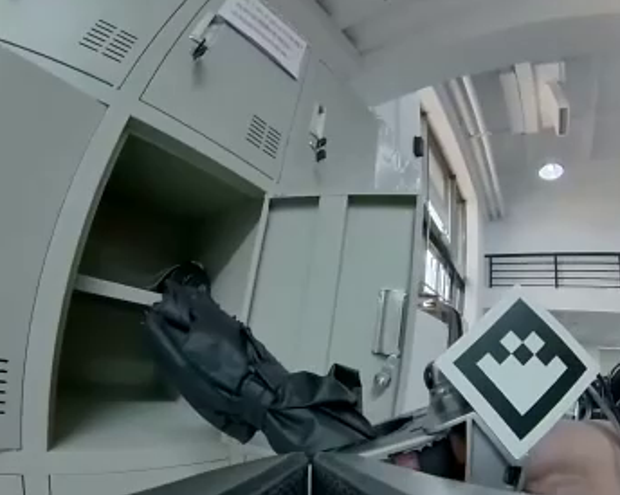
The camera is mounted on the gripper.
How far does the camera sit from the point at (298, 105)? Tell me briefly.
57.6 centimeters.
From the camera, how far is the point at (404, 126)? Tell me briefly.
Roughly 246.0 centimeters from the viewpoint.
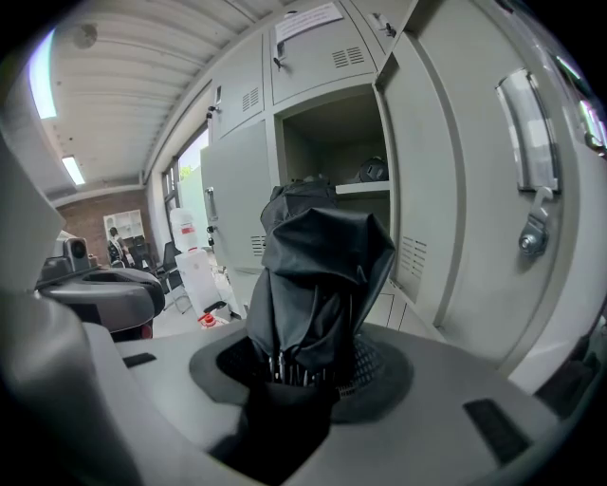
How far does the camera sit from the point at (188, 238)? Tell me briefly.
119.2 centimeters.
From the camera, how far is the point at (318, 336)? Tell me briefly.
Roughly 6.3 centimeters from the viewpoint.
